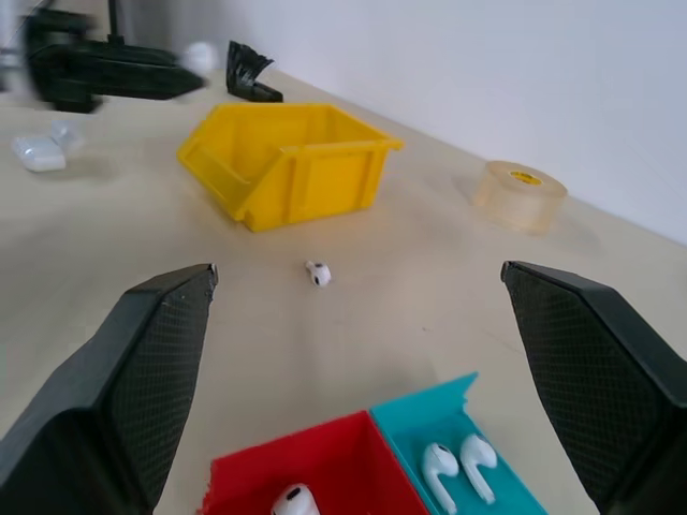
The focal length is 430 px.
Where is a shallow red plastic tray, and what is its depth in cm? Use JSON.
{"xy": [354, 476], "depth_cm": 20.3}
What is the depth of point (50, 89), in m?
0.269
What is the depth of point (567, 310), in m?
0.076
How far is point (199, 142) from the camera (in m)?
0.421
